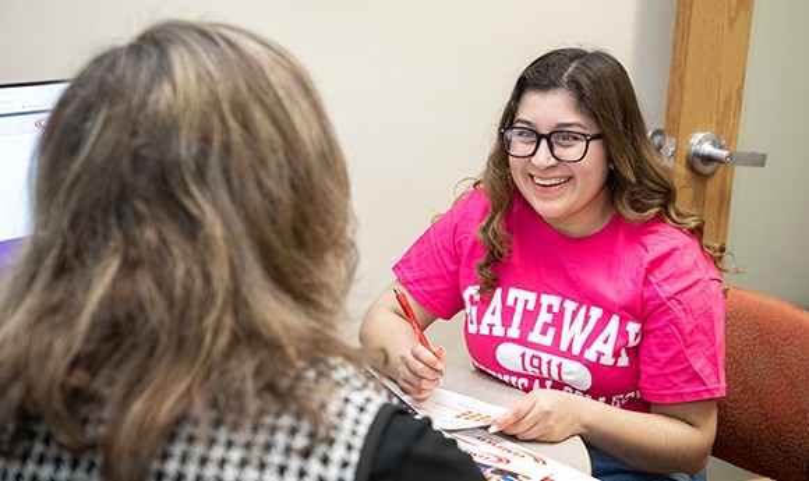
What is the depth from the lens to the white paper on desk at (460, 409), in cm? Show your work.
Edge pixels: (402, 396), (491, 424)
True span across the view ≈ 11.9 cm
Span in pixels = √((491 − 402)² + (424 − 396)²) = 93 px
Focal length ≈ 1820 px
Depth = focal length × true span / span in pixels = 1820 × 11.9 / 93 = 232.9 cm
